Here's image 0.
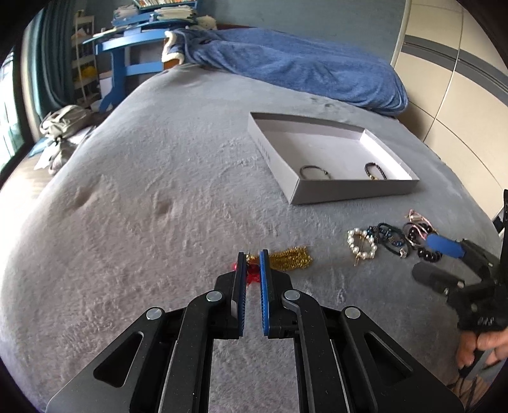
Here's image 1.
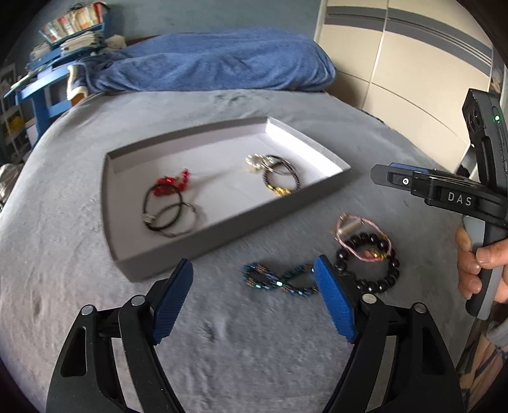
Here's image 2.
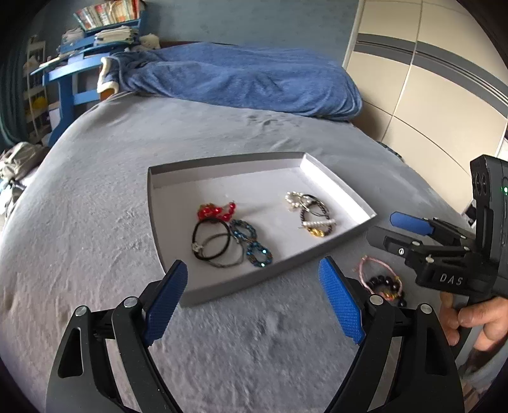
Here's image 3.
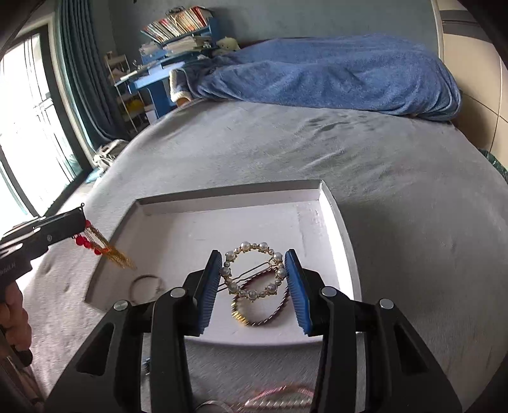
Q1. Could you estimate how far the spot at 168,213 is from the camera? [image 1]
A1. ~19.4 cm

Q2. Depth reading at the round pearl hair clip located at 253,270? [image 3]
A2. ~20.3 cm

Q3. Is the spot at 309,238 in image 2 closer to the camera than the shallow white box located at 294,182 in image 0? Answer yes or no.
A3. No

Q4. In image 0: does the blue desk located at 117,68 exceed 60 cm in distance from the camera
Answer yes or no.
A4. Yes

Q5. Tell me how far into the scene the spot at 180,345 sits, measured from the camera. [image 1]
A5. ~10.8 cm

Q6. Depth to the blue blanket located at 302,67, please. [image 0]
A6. ~77.0 cm

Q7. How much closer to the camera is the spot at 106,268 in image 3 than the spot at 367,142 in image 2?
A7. 55.7 cm

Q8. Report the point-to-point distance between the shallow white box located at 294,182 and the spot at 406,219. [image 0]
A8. ~20.7 cm

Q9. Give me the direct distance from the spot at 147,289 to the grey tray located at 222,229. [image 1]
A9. ~8.2 cm

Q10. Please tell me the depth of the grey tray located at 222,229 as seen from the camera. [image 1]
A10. ~15.6 cm

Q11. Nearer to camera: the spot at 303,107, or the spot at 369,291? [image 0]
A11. The spot at 369,291

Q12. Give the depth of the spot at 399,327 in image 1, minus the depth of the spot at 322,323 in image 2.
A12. -10.9 cm

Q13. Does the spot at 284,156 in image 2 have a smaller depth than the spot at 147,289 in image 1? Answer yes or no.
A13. No

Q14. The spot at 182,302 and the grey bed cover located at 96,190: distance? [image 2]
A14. ~23.0 cm

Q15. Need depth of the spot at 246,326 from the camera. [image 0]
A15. ~12.1 cm

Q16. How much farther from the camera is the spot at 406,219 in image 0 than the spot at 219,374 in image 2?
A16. 12.4 cm

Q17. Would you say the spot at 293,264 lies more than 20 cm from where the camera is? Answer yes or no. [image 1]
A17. No

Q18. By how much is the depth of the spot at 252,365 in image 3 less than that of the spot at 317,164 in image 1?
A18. 16.4 cm

